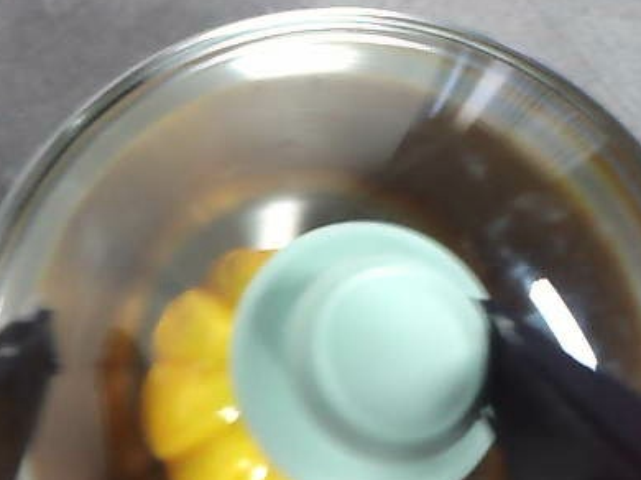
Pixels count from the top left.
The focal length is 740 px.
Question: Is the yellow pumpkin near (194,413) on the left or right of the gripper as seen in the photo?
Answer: Left

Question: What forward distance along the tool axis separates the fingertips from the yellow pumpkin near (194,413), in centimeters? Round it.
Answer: 4 cm

